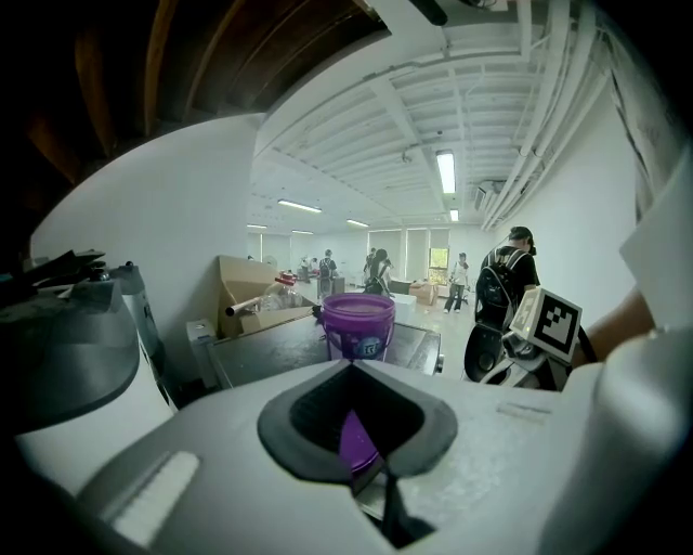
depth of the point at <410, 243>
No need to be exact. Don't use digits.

Fourteen feet.

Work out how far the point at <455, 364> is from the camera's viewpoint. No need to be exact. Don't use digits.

Six feet.

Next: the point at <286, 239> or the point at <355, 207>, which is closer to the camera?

The point at <355, 207>.

